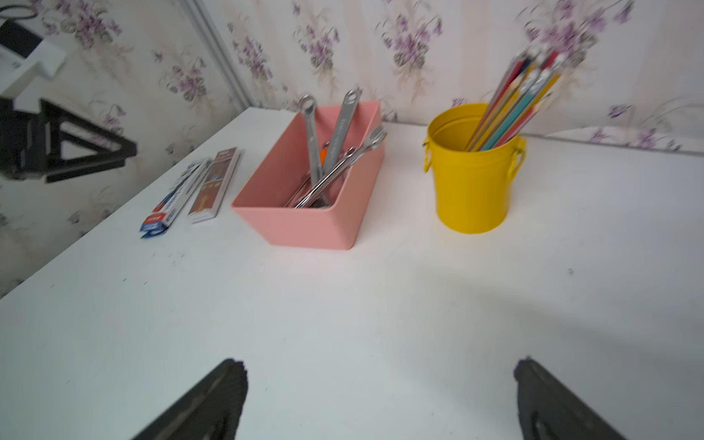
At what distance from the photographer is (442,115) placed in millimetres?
339

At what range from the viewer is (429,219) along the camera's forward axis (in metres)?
0.387

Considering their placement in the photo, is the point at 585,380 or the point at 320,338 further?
the point at 320,338

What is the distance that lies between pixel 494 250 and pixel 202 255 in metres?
0.433

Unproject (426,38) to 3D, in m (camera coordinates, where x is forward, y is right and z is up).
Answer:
(0.450, 0.123, 0.277)

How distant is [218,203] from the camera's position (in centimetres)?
55.0

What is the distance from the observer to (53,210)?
1.981 ft

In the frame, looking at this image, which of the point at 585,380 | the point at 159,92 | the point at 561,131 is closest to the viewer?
the point at 585,380

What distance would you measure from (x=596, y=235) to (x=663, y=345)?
0.116 m

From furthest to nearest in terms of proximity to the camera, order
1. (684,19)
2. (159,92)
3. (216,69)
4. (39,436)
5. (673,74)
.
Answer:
(216,69) → (159,92) → (39,436) → (673,74) → (684,19)

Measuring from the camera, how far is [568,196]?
1.140ft

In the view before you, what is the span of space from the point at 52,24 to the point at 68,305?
0.474 meters

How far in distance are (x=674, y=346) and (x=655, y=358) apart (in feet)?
0.070

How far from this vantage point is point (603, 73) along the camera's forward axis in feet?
1.132

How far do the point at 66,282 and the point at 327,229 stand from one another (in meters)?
0.492

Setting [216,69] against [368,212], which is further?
[216,69]

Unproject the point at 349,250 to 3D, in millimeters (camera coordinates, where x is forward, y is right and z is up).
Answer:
(388, -1, -39)

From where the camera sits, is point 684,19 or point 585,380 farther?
point 684,19

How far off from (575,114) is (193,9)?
0.848 metres

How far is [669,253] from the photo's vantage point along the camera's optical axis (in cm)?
26.8

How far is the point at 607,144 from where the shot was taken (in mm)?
389

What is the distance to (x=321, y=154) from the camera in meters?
0.532

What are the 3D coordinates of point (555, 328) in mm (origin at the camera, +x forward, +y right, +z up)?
(258, 194, -96)
